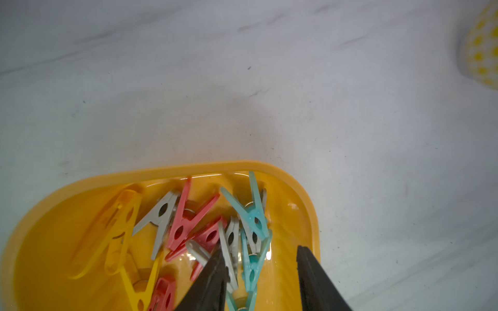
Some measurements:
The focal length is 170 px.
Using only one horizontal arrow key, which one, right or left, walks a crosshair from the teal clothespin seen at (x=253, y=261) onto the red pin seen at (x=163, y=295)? left
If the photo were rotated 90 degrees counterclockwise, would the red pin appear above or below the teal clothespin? below
